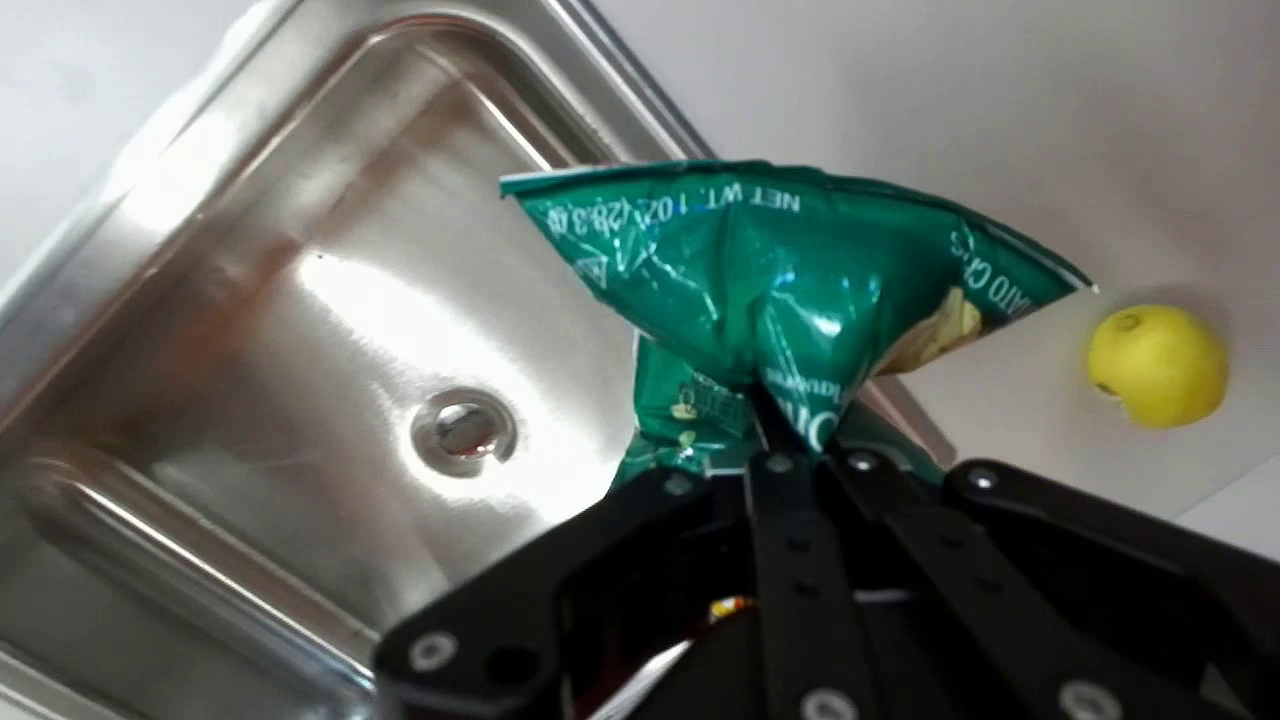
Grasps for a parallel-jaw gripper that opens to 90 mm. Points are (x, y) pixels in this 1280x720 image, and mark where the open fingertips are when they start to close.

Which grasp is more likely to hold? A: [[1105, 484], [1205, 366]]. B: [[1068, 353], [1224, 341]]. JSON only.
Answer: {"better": "B", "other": "slips"}

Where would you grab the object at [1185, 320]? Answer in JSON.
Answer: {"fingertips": [[1093, 419], [1199, 292]]}

